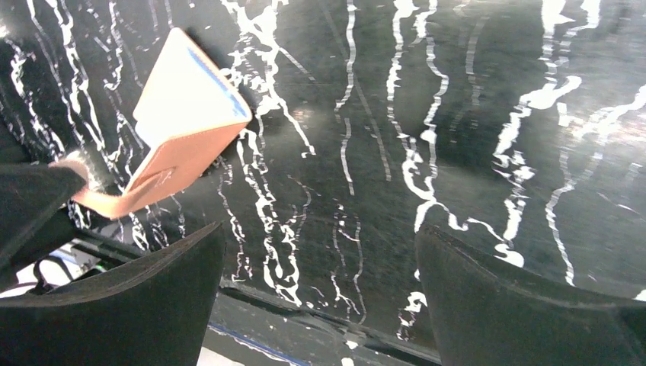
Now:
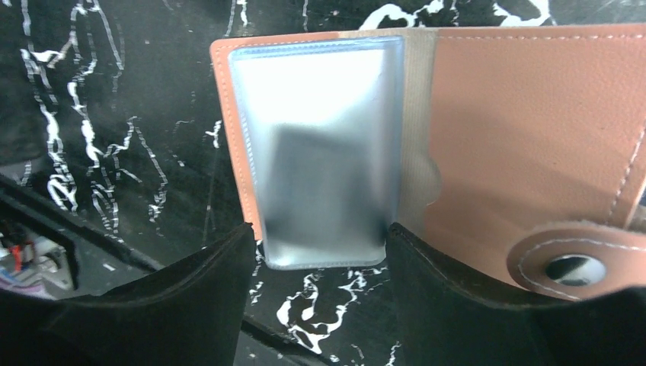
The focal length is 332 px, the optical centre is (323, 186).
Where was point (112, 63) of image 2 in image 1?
[138, 147]
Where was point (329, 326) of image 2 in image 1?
[294, 277]
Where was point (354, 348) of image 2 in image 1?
[315, 289]
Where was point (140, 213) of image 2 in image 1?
[176, 234]
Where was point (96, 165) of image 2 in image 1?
[148, 211]
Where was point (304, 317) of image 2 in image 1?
[279, 275]
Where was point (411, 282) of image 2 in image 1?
on the gripper
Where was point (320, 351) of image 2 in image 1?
[300, 301]
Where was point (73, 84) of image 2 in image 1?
[127, 166]
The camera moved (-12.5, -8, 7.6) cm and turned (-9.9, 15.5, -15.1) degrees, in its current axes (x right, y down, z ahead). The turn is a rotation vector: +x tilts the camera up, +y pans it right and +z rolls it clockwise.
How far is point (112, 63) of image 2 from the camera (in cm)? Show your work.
Same point in image 1: (138, 147)
Lens distortion: small
With the camera's turn undone = (138, 147) rotated by (9.9, -15.5, 15.1) degrees = (12, -5)
Parallax in x = 12 - 112 = -100 px
Pixels from centre = 12 - 323 = -311 px
Depth = (focal length * move right - pixels from centre * move ahead) / parallax = (332 * (-12.5) - (-311) * 7.6) / (-100) = (-4150 - (-2363.6)) / (-100) = -1786.4 / (-100) = 17.9 cm
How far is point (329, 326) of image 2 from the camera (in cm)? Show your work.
Same point in image 1: (294, 277)
Lens distortion: small
With the camera's turn undone = (294, 277) rotated by (9.9, -15.5, 15.1) degrees = (185, 199)
Parallax in x = 185 - 329 = -144 px
Pixels from centre = 185 - 323 = -138 px
Depth = (focal length * move right - pixels from centre * move ahead) / parallax = (332 * (-12.5) - (-138) * 7.6) / (-144) = (-4150 - (-1048.8)) / (-144) = -3101.2 / (-144) = 21.5 cm
